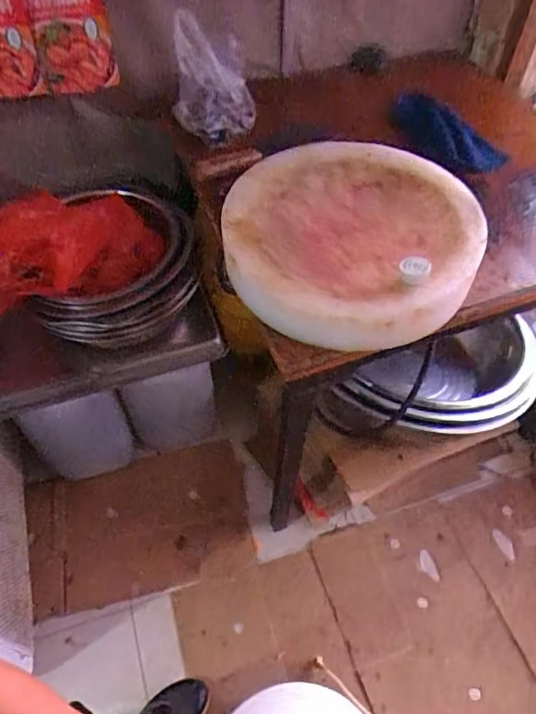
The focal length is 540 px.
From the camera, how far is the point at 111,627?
1.26m

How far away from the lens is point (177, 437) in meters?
1.46

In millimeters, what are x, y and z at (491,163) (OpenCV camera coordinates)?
(477, -413, 1167)

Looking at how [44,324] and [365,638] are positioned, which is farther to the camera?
[365,638]

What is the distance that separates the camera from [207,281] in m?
1.36

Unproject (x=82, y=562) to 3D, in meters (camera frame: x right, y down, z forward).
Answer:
(-0.457, 0.507, 1.337)

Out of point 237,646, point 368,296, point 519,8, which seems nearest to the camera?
point 368,296

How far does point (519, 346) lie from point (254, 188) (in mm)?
842

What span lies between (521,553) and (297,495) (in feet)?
1.95

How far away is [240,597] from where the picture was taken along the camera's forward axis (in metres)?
1.31

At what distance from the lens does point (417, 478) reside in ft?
4.71

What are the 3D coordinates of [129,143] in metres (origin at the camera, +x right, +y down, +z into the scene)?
(-0.315, -0.486, 1.235)

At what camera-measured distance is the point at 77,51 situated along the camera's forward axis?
43.40 inches

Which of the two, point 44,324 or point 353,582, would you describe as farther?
point 353,582

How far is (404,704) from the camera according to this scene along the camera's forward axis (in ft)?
3.90

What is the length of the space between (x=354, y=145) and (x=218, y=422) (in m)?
0.79

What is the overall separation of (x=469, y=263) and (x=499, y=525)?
0.89 m

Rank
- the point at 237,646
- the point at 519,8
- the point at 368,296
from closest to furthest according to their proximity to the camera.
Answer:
the point at 368,296, the point at 519,8, the point at 237,646

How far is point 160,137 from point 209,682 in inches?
46.50

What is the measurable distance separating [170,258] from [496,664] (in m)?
1.16

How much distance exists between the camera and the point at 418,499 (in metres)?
1.42

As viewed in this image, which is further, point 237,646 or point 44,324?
point 237,646

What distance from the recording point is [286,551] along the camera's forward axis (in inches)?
54.25
